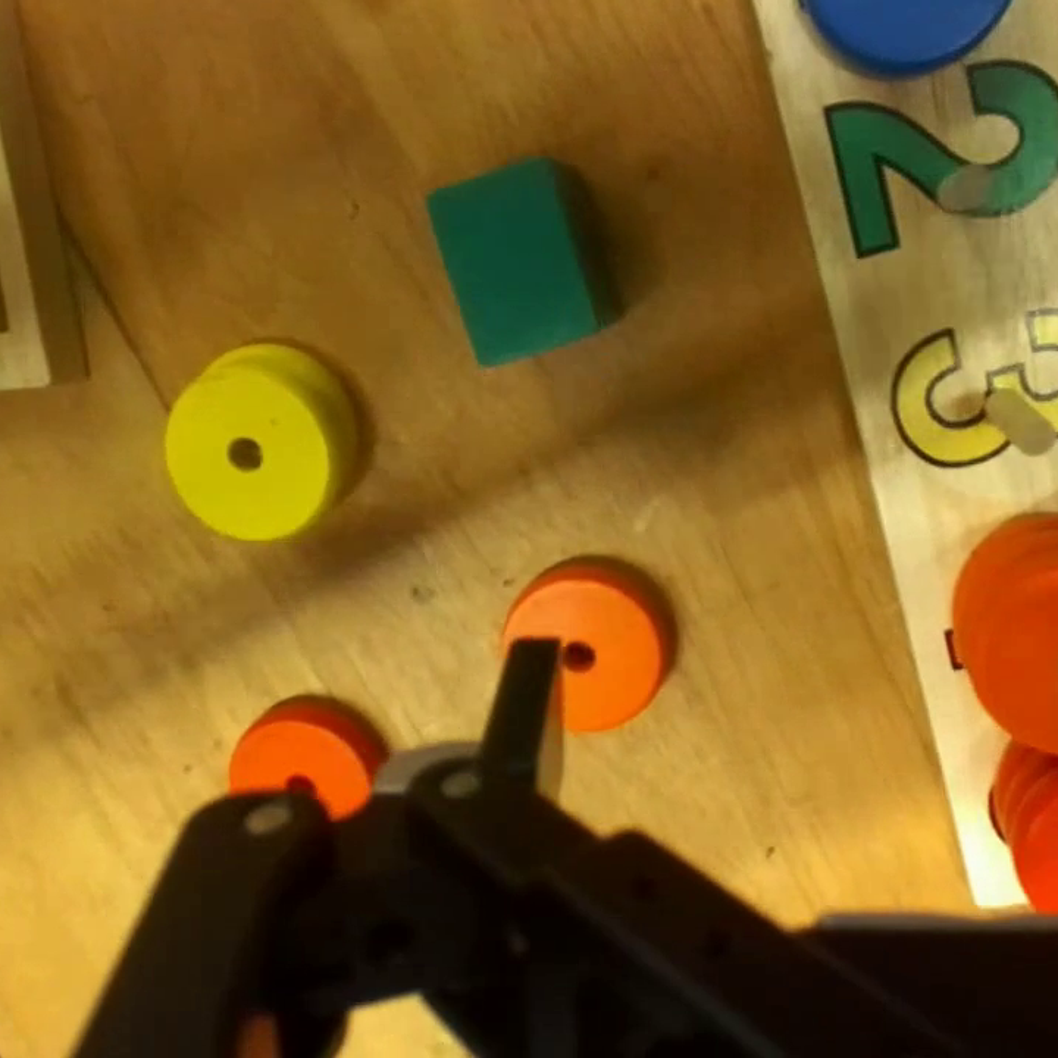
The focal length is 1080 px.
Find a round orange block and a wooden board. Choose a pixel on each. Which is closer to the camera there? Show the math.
Round orange block: pixel (585, 604), depth ~ 22.9 cm
Wooden board: pixel (977, 299), depth ~ 20.3 cm
Comparison: 20.3 < 22.9
Closer to the camera: wooden board
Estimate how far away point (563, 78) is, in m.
0.21
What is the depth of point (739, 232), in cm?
21.5
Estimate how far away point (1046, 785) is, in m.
0.20
